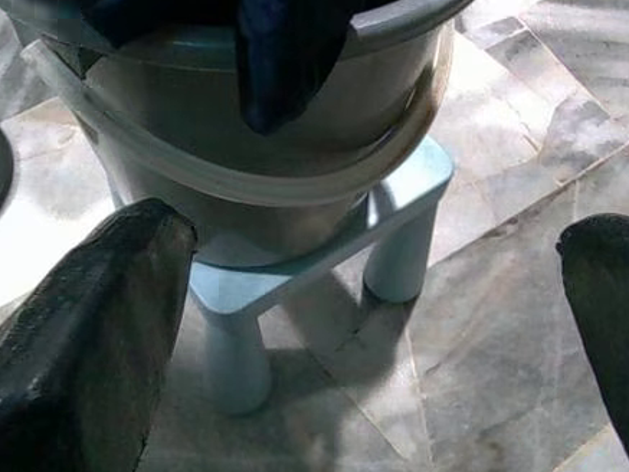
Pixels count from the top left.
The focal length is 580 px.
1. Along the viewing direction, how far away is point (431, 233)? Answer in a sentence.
Its depth is about 67.4 cm.
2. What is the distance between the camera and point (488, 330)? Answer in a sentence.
Its depth is about 78.9 cm.
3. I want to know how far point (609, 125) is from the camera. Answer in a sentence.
It's roughly 97.7 cm from the lens.
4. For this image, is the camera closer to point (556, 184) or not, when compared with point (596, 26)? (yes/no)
Yes.
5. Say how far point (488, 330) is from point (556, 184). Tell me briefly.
approx 28.3 cm
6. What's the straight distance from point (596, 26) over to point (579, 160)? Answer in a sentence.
It's about 33.6 cm.
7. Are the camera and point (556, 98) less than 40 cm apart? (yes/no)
No.
